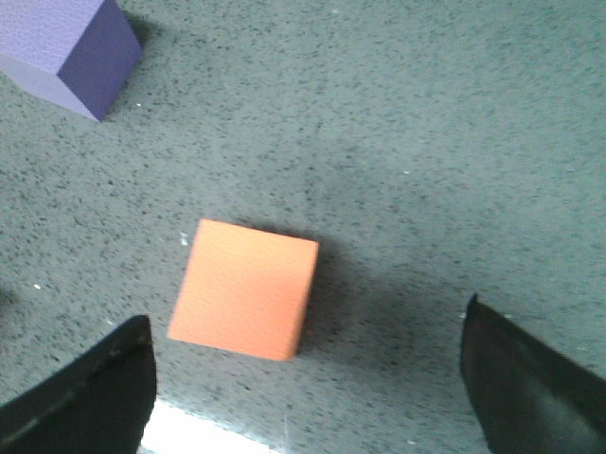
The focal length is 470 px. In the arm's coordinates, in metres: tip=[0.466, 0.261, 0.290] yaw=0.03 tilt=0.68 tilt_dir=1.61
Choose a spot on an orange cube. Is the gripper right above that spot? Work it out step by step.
Orange cube: pixel (247, 283)
Spot straight below the gripper: (311, 360)
Offset right in the image ≈ -0.030 m
Offset up in the image ≈ 0.034 m
Image right, in the arm's axes = (cos(yaw), sin(yaw)) = (cos(0.03), sin(0.03)) = (1.000, 0.030)
Image up, in the arm's axes = (-sin(yaw), cos(yaw)) = (-0.030, 1.000)
Move = offset right × image right + offset up × image up = -0.030 × (1.000, 0.030) + 0.034 × (-0.030, 1.000) = (-0.031, 0.033) m
Goal = tip + move = (0.466, 0.261) + (-0.031, 0.033) = (0.435, 0.294) m
Length of the move = √((-0.031)² + 0.033²) = 0.045 m
Lined up (within 0.02 m)? 0.045 ≥ 0.02, so no
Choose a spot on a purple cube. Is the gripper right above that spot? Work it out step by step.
Purple cube: pixel (70, 51)
Spot straight below the gripper: (311, 360)
Offset right in the image ≈ -0.128 m
Offset up in the image ≈ 0.162 m
Image right, in the arm's axes = (cos(yaw), sin(yaw)) = (cos(0.03), sin(0.03)) = (1.000, 0.030)
Image up, in the arm's axes = (-sin(yaw), cos(yaw)) = (-0.030, 1.000)
Move = offset right × image right + offset up × image up = -0.128 × (1.000, 0.030) + 0.162 × (-0.030, 1.000) = (-0.133, 0.158) m
Goal = tip + move = (0.466, 0.261) + (-0.133, 0.158) = (0.333, 0.419) m
Length of the move = √((-0.133)² + 0.158²) = 0.207 m
Lined up (within 0.02 m)? 0.207 ≥ 0.02, so no
